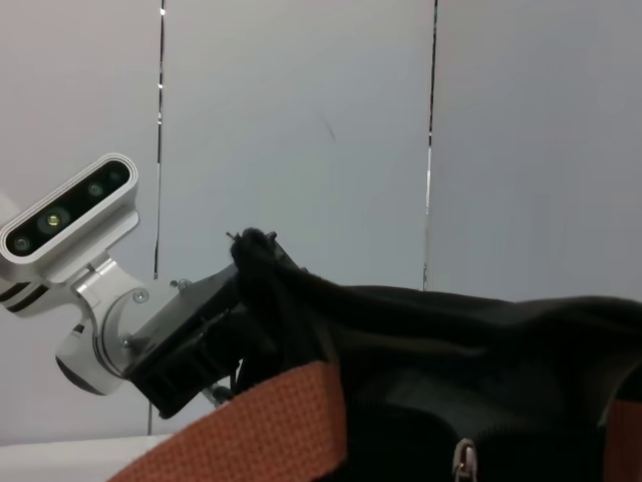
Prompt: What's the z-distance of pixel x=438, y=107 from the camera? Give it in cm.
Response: 85.5cm

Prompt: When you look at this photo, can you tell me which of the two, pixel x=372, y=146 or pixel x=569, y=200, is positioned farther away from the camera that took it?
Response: pixel x=372, y=146

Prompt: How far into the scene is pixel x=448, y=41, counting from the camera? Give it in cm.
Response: 83.9cm

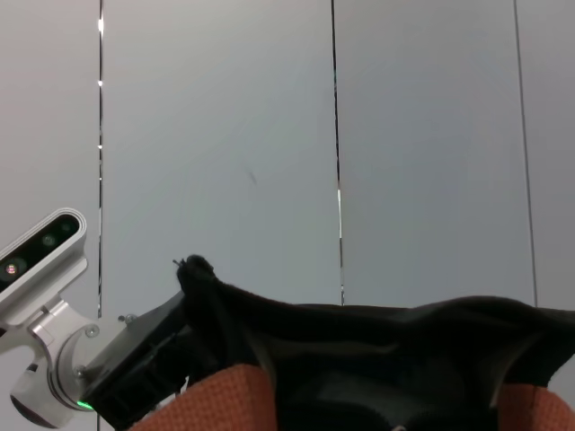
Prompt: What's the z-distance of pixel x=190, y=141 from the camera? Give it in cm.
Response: 83.8cm

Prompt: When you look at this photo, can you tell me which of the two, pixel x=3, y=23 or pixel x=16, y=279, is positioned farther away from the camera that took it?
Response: pixel x=3, y=23

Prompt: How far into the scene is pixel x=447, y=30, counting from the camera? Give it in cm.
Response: 75.4cm

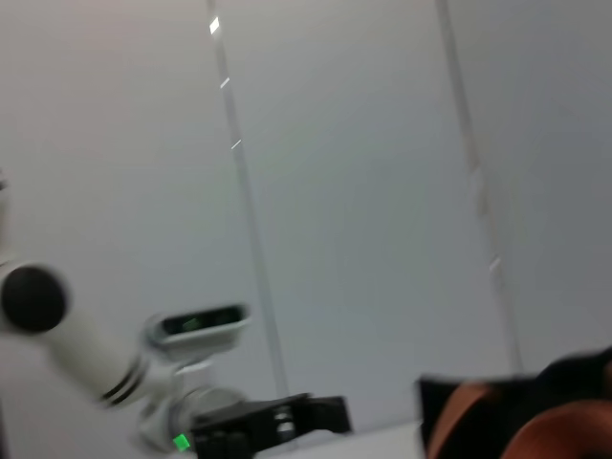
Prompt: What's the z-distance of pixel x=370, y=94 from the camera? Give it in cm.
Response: 92.7cm

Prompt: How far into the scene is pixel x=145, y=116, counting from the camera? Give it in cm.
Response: 86.7cm

